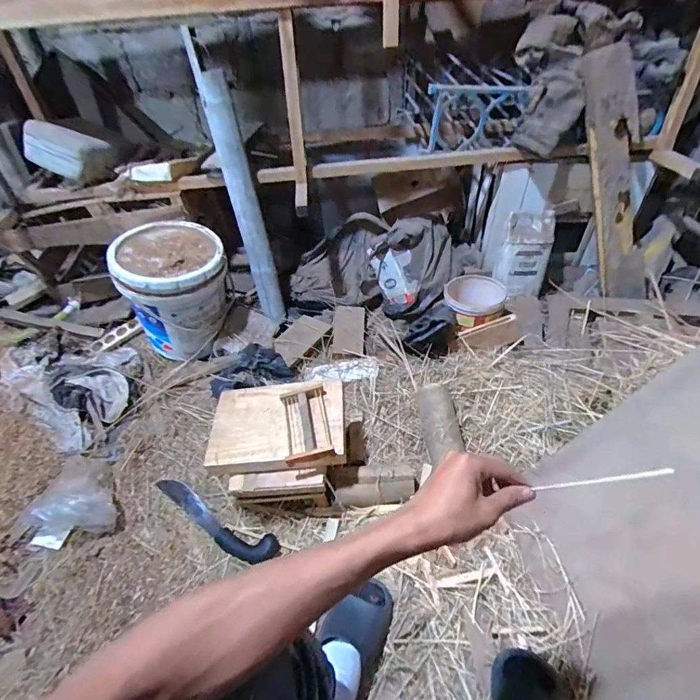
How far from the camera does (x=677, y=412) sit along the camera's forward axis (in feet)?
1.984

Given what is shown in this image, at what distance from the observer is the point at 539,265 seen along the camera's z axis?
4.266 ft

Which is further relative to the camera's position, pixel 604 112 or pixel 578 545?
pixel 604 112

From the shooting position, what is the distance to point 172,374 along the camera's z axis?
118.5 centimetres

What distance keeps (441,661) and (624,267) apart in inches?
44.64

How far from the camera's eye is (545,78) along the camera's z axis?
3.482 feet

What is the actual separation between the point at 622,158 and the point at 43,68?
1850mm

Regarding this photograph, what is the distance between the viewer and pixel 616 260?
117.4 centimetres

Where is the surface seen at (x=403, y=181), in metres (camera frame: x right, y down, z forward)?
(0.198, -0.626, 1.484)

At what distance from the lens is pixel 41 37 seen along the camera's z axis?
1.336 m

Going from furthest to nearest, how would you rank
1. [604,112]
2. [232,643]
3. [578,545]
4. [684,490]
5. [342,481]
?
1. [604,112]
2. [342,481]
3. [578,545]
4. [684,490]
5. [232,643]

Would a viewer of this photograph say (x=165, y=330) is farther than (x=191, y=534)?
Yes

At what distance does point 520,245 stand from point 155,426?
3.952ft

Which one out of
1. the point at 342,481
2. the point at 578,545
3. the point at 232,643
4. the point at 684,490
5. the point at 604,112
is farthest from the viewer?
the point at 604,112

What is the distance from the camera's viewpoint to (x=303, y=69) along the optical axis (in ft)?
4.510

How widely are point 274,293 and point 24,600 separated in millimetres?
926

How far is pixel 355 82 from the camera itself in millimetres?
1450

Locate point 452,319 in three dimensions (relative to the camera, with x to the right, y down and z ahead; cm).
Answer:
(29.8, -9.0, 115.8)

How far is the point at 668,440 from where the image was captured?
1.981 ft

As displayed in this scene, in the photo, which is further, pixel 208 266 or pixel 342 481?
pixel 208 266

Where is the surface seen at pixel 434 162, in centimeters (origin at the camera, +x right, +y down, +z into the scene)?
(26.0, -57.3, 122.0)

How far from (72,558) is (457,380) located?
967 millimetres

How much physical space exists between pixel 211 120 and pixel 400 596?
1165 mm
